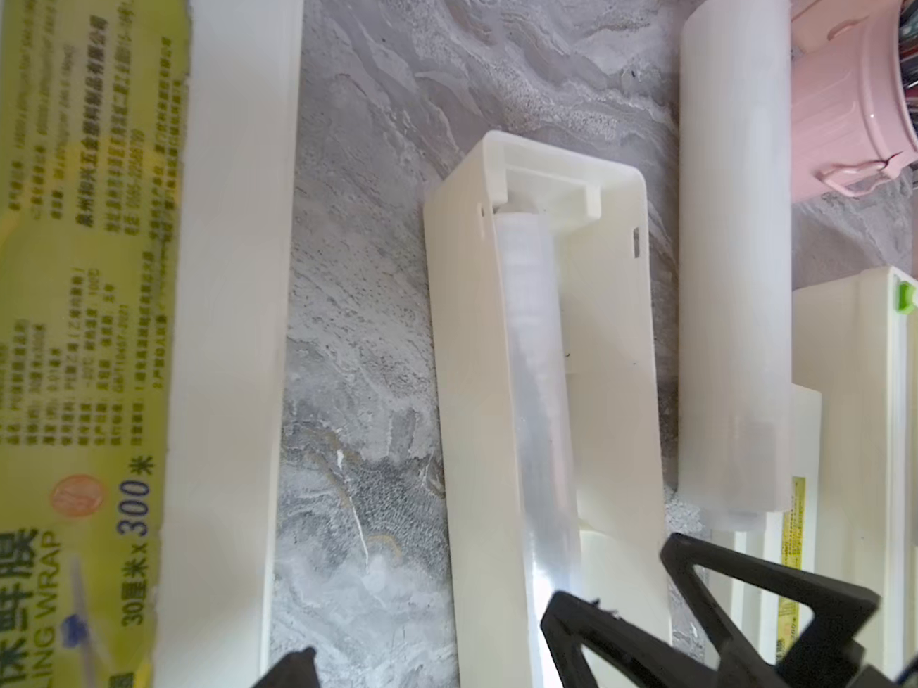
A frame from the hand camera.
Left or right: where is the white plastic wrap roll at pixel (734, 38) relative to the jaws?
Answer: right
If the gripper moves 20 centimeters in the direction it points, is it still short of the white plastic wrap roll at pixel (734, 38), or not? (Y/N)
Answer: Y
